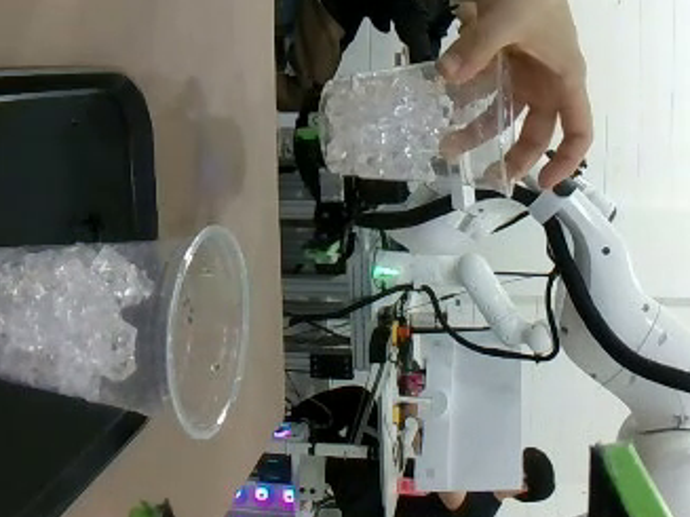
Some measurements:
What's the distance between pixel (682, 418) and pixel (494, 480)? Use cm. 186.2cm
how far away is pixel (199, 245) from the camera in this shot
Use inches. 12.4in
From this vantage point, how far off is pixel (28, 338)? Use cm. 31.2cm
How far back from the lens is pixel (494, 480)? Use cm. 248.7cm
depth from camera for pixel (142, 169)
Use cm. 56.2cm
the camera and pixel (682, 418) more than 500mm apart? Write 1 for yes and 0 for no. 1
